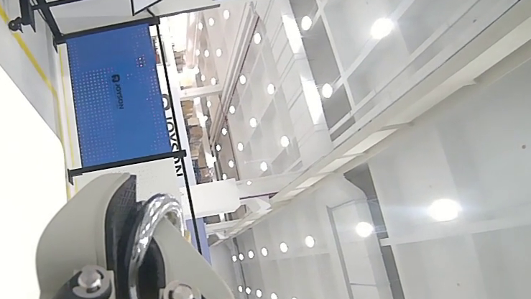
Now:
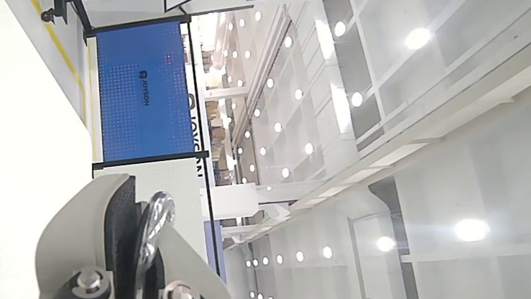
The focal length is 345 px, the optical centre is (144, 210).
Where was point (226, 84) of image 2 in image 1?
[200, 83]
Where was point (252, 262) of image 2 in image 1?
[238, 257]
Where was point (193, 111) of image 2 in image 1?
[168, 112]
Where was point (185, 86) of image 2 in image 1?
[159, 87]
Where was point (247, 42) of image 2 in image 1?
[218, 41]
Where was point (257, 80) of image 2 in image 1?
[230, 77]
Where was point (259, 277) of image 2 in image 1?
[246, 271]
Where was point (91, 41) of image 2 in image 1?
[61, 47]
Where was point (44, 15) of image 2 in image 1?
[11, 24]
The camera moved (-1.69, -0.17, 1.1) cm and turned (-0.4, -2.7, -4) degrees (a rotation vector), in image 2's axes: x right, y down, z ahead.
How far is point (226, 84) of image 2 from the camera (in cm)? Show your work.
Match in image 1: (200, 83)
Lens distortion: small
With the camera's turn undone = (200, 83) rotated by (0.4, 2.7, 4) degrees = (226, 84)
Shift in x = 226 − 226 = 0 px, too small to triangulate
Depth by eye ≈ 821.8 cm
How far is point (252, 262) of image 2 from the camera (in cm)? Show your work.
Match in image 1: (238, 257)
Lens distortion: small
With the camera's turn undone = (238, 257) rotated by (0.4, 2.7, 4) degrees = (252, 262)
Shift in x = 252 − 252 = 0 px, too small to triangulate
Depth by eye ≈ 898.6 cm
